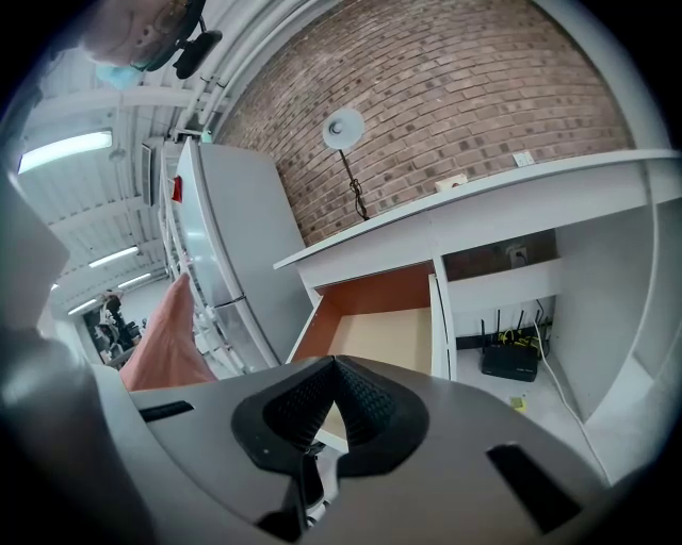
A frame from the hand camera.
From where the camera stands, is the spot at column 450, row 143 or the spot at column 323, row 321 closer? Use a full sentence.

Between the spot at column 450, row 143 and the spot at column 323, row 321, the one more in the foreground is the spot at column 323, row 321.

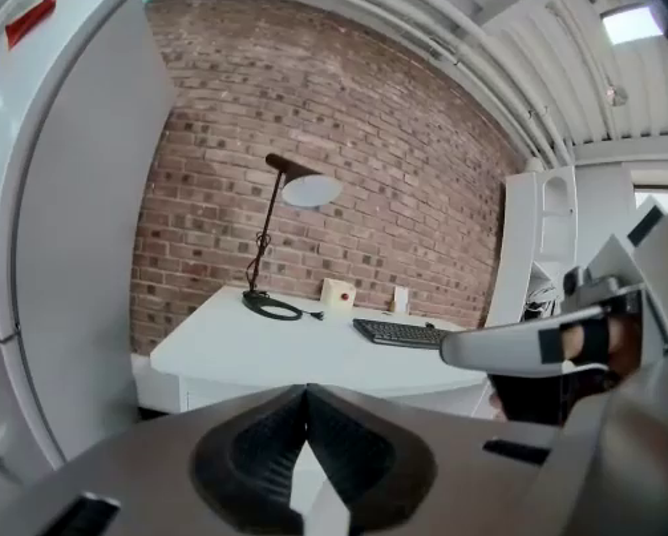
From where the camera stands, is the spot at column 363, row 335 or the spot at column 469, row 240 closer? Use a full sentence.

Between the spot at column 363, row 335 and the spot at column 469, row 240, the one more in the foreground is the spot at column 363, row 335.

